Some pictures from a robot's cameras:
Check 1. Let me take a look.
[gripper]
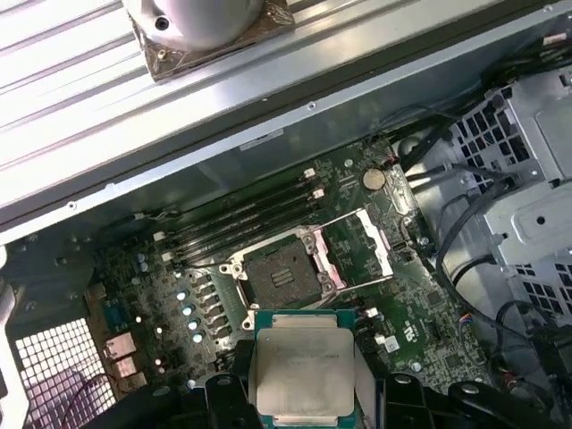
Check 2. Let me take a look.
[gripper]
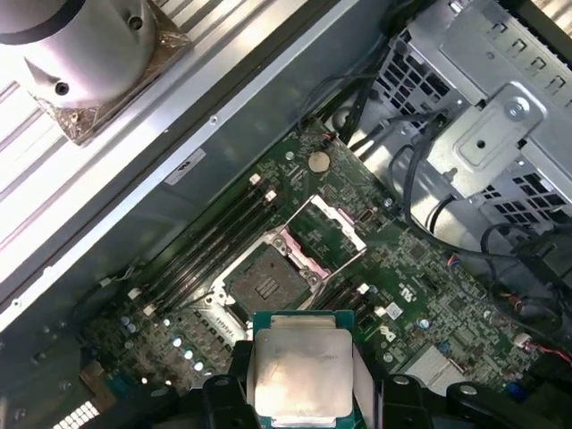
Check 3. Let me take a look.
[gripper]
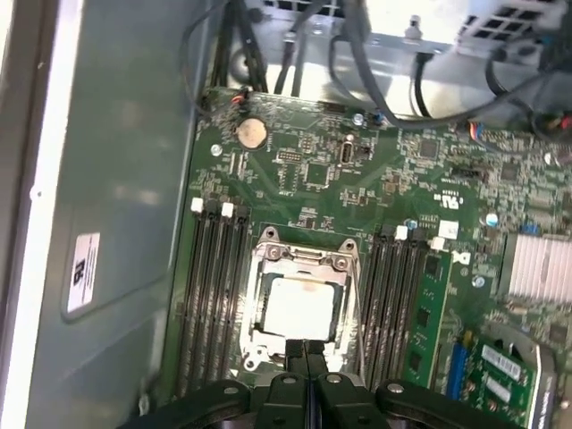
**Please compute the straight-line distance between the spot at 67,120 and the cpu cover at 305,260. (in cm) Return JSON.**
{"result_cm": 17.1}

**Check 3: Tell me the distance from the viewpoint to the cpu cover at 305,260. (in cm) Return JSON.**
{"result_cm": 24.3}

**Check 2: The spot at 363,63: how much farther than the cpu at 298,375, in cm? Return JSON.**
{"result_cm": 18.0}

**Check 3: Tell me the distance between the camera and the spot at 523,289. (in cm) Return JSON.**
{"result_cm": 23.6}

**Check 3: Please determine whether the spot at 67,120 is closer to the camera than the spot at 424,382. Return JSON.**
{"result": true}

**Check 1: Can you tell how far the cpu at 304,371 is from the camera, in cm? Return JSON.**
{"result_cm": 15.3}

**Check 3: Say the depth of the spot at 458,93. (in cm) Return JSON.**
{"result_cm": 25.7}

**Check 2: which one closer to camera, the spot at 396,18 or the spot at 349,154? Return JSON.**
{"result": "spot at 396,18"}

